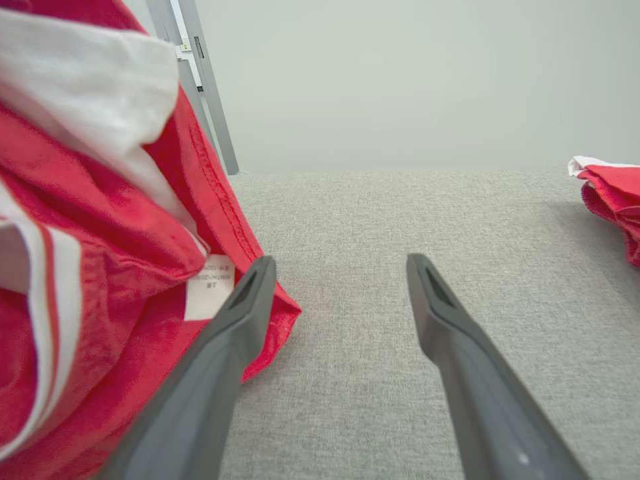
Which one is more in the foreground, the point at [343, 355] or the point at [401, 128]?

The point at [343, 355] is closer to the camera.

If I'm looking through this camera, how far away is the point at [315, 296]? Round it.

9 inches, roughly.

How much more remote from the camera is the point at [611, 53] than the point at [563, 391]? Round it.

15 inches farther.

distance from camera to the point at [517, 323]? Round it.

Looks like 7 inches.

Determine the distance from the point at [517, 323] to the point at [351, 16]. Round it.

Straight line: 22 inches.

What is the depth value of the point at [351, 16]? Round it.

Approximately 21 inches.

For the log: distance between the point at [343, 355] and the point at [315, 296]? Round it.

About 2 inches apart.

